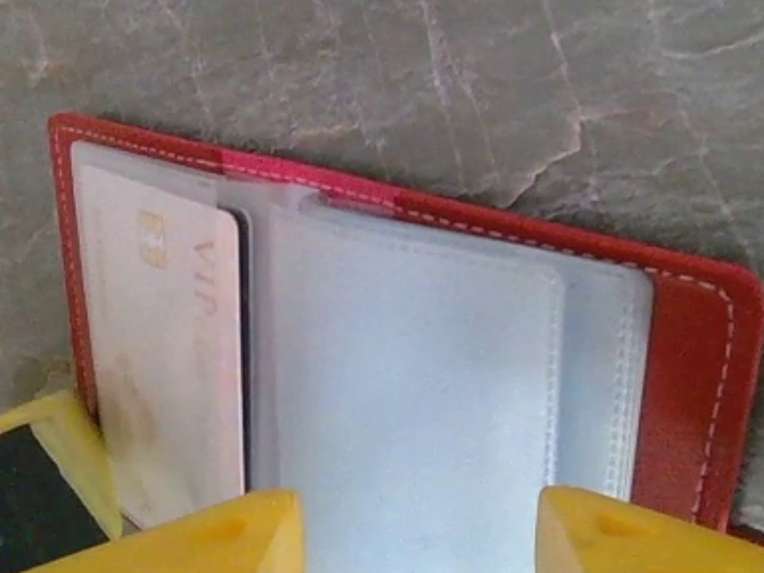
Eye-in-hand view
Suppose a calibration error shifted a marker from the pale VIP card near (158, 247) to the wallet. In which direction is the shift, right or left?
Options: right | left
right
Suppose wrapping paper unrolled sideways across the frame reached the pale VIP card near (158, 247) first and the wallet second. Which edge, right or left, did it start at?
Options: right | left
left
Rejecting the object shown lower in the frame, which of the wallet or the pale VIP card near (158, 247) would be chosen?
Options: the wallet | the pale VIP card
the pale VIP card
